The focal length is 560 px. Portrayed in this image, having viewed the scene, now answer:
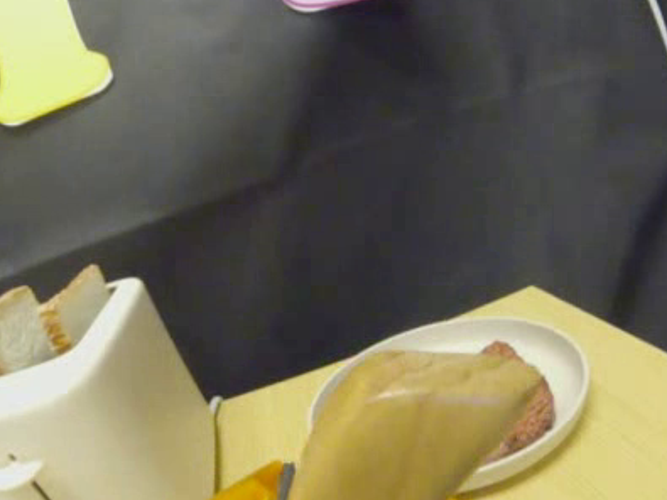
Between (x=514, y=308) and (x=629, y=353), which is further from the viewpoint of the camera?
(x=514, y=308)

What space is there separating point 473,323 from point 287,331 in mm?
232

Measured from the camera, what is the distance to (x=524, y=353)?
0.40m

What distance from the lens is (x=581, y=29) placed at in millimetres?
610

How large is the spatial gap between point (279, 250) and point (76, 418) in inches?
14.61

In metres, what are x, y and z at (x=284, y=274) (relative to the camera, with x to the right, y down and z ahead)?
(-0.053, 0.030, 0.590)

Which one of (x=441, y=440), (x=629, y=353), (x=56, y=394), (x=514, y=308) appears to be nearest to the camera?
(x=441, y=440)

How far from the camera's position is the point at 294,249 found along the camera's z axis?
1.930 ft

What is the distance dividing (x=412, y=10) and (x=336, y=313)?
16.09 inches

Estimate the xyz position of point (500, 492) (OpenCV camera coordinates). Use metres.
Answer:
(0.100, 0.163, 0.283)

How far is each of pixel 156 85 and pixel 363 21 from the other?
24.5 cm

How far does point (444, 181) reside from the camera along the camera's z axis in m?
0.61

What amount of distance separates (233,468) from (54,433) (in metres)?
0.18

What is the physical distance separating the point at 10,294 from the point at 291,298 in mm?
316

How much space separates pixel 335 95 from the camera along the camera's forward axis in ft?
1.88

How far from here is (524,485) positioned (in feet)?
0.93

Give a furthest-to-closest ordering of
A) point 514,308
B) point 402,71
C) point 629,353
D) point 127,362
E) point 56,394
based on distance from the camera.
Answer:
point 402,71 → point 514,308 → point 629,353 → point 127,362 → point 56,394

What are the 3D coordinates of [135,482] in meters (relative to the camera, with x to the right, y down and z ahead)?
(-0.104, 0.139, 0.249)

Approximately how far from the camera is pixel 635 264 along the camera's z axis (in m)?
0.68

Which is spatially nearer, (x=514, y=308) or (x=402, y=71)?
(x=514, y=308)

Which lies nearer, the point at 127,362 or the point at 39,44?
the point at 127,362

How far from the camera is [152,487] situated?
10.13 inches

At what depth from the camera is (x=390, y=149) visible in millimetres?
593
